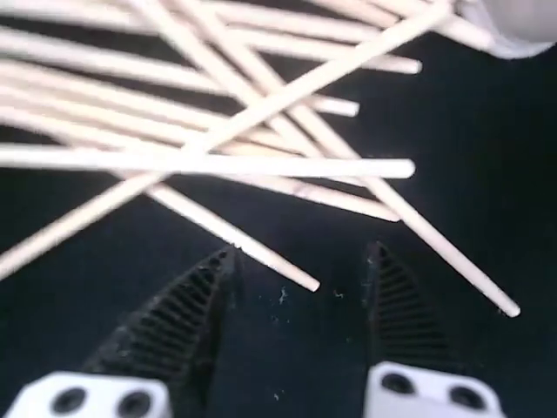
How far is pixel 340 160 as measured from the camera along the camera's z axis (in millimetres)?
134

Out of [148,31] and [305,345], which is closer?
[148,31]

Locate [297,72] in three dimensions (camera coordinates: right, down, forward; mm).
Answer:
(8, -42, 127)

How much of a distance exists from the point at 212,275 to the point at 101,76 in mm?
73

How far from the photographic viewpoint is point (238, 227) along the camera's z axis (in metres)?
0.144

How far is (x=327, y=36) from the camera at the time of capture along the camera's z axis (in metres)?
0.124

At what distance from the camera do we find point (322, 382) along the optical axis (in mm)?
167

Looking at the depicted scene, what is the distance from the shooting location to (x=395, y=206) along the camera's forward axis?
0.142 m

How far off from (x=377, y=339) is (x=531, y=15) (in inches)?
4.26

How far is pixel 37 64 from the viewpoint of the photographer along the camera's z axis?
0.410ft

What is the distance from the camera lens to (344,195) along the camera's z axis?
0.462ft

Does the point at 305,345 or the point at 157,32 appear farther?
the point at 305,345

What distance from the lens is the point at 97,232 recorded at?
14.3cm

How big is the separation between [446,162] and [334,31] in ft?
0.194

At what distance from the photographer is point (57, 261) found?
0.479 ft

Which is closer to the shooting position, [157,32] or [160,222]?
[157,32]

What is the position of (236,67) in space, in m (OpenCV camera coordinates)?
(-0.012, -0.043, 0.125)

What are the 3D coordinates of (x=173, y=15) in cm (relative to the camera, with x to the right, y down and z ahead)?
(-3.0, -5.7, 12.0)

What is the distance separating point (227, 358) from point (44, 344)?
0.237ft

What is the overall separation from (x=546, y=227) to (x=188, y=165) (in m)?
0.133
